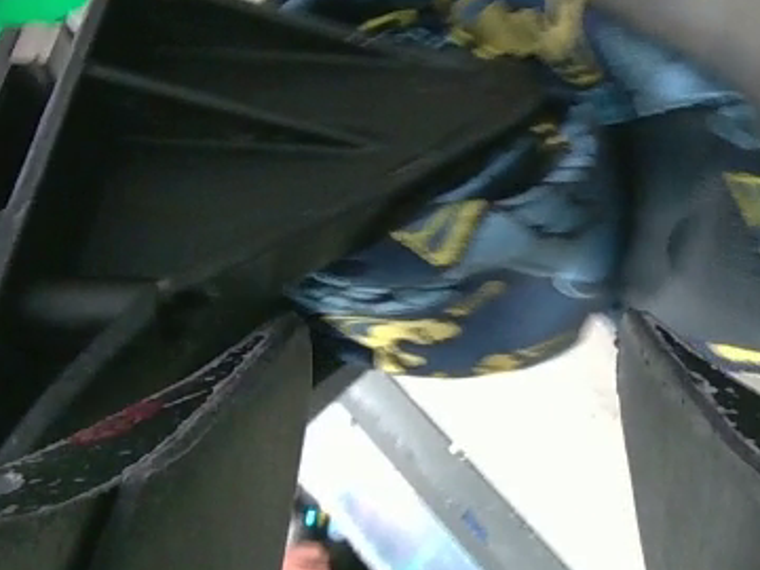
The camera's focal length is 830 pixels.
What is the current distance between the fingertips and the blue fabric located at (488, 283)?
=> approx. 1.1 centimeters
